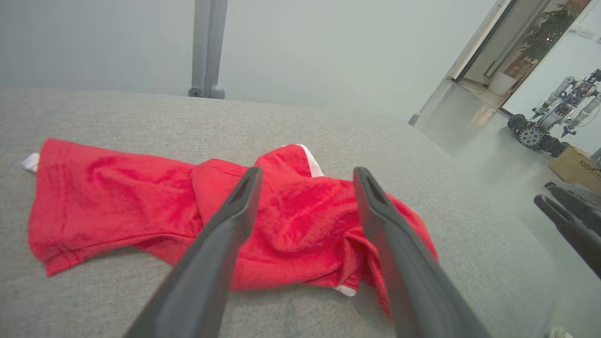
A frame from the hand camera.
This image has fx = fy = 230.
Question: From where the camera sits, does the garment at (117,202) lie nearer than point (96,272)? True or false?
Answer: false

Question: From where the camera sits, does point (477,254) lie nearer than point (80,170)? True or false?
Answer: false

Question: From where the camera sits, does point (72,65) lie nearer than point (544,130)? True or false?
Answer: true

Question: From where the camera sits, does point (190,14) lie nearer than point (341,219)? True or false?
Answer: false

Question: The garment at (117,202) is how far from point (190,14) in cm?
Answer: Approximately 45.7 cm.

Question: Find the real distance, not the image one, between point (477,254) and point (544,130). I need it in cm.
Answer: Around 279.6 cm.

